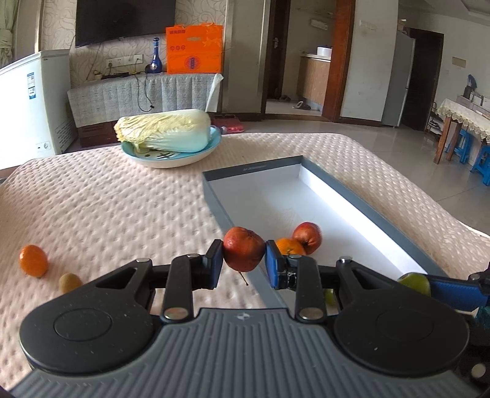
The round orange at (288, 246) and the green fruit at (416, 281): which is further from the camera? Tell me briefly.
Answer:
I think the round orange.
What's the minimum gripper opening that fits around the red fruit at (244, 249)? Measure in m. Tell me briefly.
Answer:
roughly 0.027 m
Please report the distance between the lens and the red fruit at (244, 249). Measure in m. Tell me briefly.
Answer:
Depth: 0.137 m.
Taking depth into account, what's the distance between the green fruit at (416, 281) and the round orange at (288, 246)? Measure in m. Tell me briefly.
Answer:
approx 0.133 m
